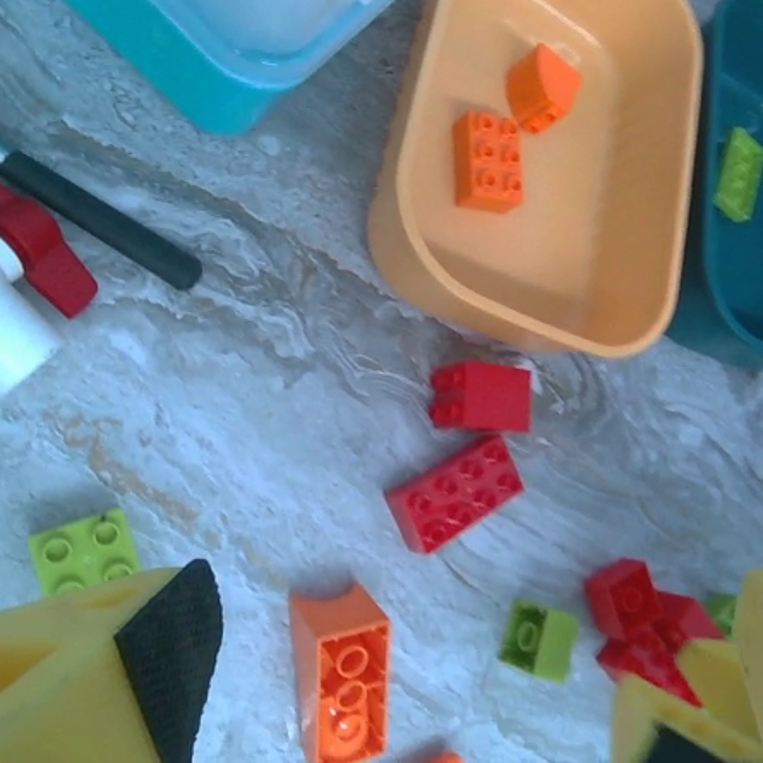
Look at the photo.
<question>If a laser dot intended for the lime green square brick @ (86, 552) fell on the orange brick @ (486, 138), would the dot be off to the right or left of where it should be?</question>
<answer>right</answer>
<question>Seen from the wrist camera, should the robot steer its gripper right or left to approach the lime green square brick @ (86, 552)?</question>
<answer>left</answer>
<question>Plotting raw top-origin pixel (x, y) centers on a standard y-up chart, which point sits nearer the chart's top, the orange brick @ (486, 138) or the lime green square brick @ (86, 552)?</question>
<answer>the lime green square brick</answer>
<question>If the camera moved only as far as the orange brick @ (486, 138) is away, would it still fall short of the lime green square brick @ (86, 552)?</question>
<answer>no</answer>
